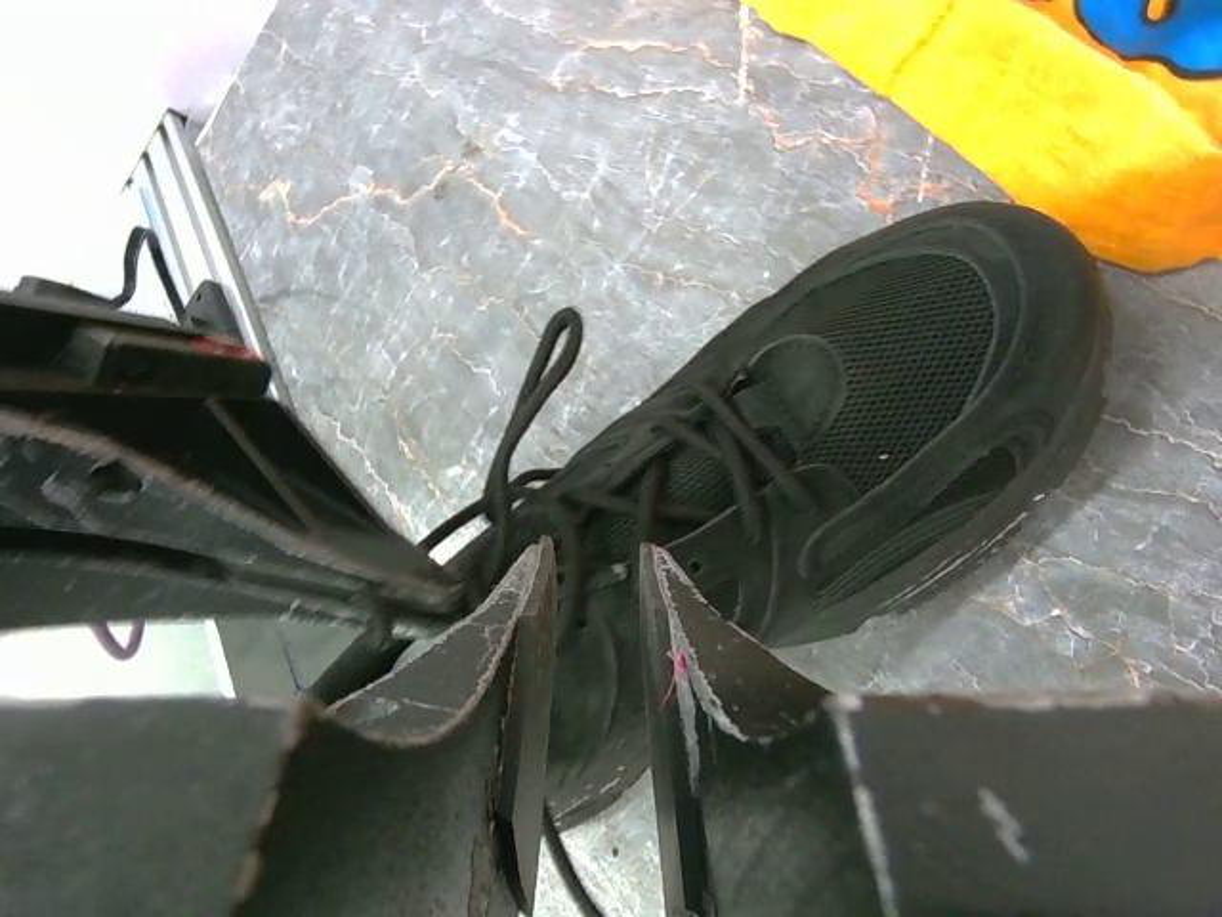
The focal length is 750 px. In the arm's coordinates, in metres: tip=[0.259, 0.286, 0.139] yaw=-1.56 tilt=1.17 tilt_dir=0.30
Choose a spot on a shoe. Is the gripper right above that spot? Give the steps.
Shoe: pixel (846, 449)
Spot straight below the gripper: (812, 587)
Offset right in the picture ≈ 0.035 m
Offset up in the picture ≈ 0.030 m
Picture right, in the arm's axes = (cos(yaw), sin(yaw)) = (cos(-1.56), sin(-1.56)) = (0.011, -1.000)
Picture up, in the arm's axes = (-sin(yaw), cos(yaw)) = (1.000, 0.011)
Move = offset right × picture right + offset up × picture up = 0.035 × (0.011, -1.000) + 0.030 × (1.000, 0.011) = (0.030, -0.035) m
Goal = tip + move = (0.259, 0.286) + (0.030, -0.035) = (0.289, 0.251) m
Distance to move = √(0.030² + (-0.035)²) = 0.046 m
Lined up (within 0.02 m)? 0.046 ≥ 0.02, so no
